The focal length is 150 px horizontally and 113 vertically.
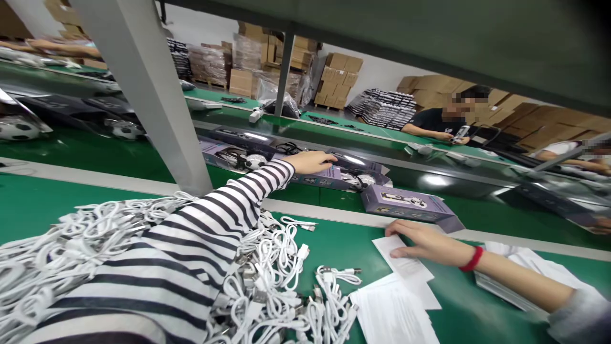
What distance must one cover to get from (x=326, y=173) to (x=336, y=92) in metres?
4.964

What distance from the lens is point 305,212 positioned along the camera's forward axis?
33.6 centimetres

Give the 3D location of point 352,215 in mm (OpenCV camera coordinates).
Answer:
(110, 133, 345)

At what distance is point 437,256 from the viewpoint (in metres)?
0.245

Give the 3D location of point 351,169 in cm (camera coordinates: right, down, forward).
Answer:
(15.0, -1.2, 48.8)

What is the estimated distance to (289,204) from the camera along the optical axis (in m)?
0.340

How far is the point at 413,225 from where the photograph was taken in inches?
12.00

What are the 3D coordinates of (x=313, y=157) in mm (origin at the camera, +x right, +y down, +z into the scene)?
(18, -39, 312)

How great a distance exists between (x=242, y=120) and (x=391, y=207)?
850 millimetres

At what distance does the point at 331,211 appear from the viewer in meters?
0.344

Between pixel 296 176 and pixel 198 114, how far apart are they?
768mm

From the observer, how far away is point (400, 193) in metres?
0.388

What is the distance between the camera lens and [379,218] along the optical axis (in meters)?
0.349

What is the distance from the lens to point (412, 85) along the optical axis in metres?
3.777

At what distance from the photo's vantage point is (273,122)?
3.226ft
